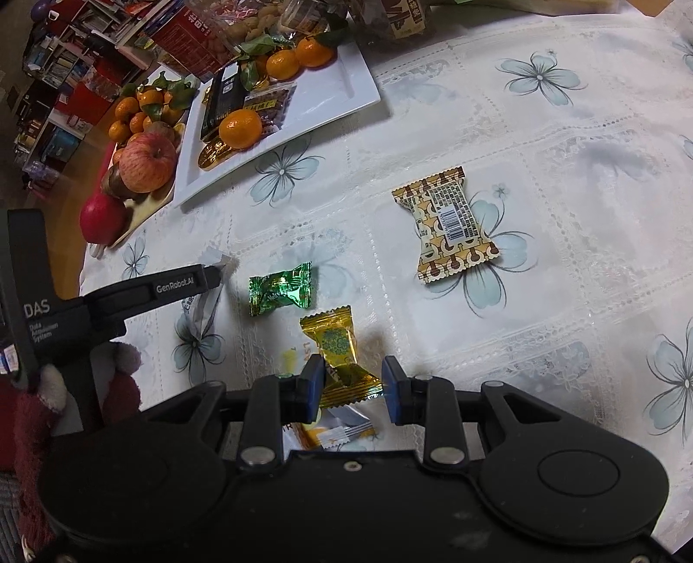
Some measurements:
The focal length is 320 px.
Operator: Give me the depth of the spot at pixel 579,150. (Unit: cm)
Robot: 18.1cm
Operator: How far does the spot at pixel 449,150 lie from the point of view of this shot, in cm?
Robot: 22.3cm
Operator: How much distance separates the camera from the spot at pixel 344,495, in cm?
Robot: 4.7cm
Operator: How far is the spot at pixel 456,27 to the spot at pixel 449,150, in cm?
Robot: 17.6cm
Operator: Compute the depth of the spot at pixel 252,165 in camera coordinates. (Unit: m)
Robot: 0.299m
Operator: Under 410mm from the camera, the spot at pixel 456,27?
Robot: yes
